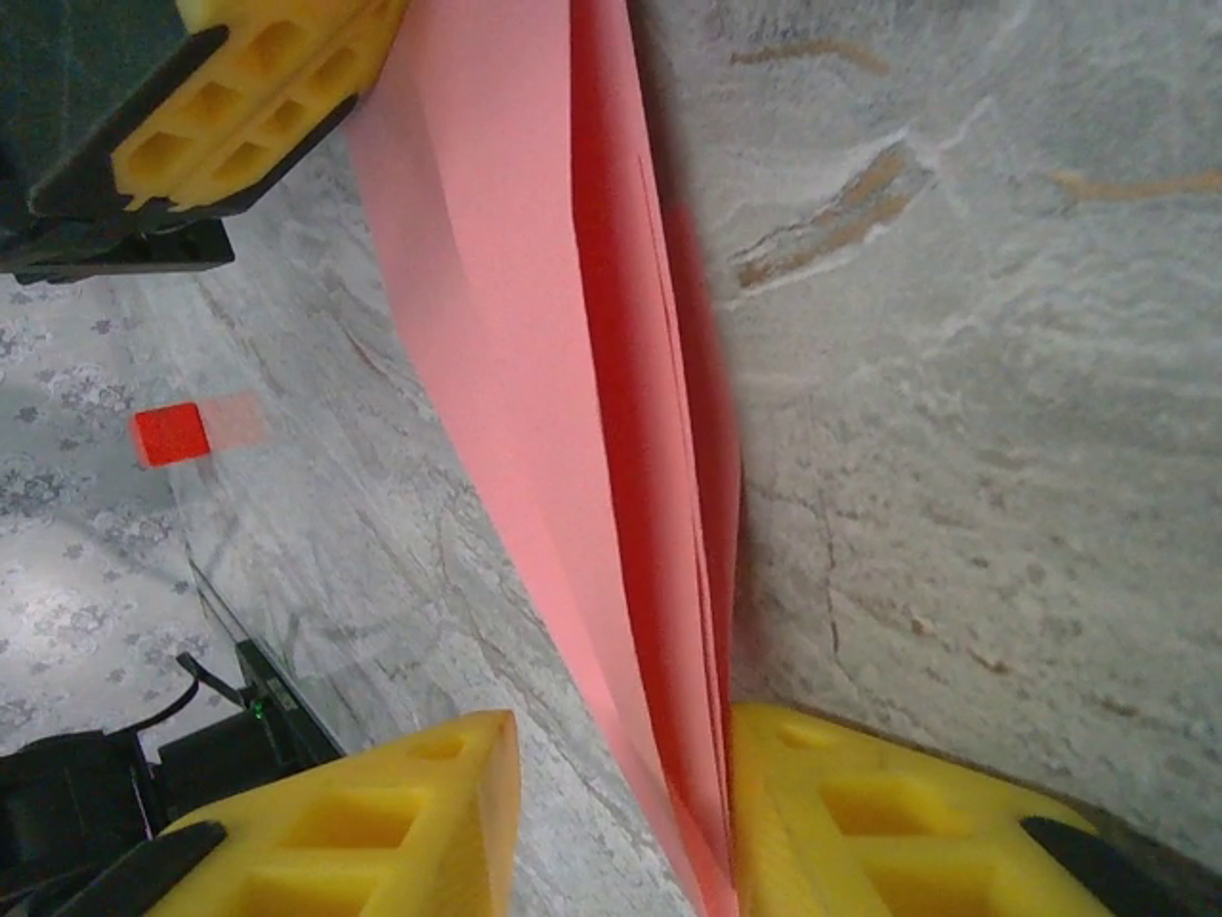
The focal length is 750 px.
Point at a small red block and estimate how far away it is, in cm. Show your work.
Location: (167, 434)
Edges: (163, 407), (175, 463)
Apparent size = √((175 − 163)² + (463 − 407)²) = 57 px
Physical size ≈ 3.1 cm
Depth = focal length × physical size / apparent size = 750 × 3.1 / 57 = 40.8 cm
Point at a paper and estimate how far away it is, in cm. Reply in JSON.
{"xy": [499, 138], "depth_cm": 10.4}
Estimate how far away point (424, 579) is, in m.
0.194
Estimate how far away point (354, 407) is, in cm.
20.1
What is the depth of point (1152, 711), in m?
0.062
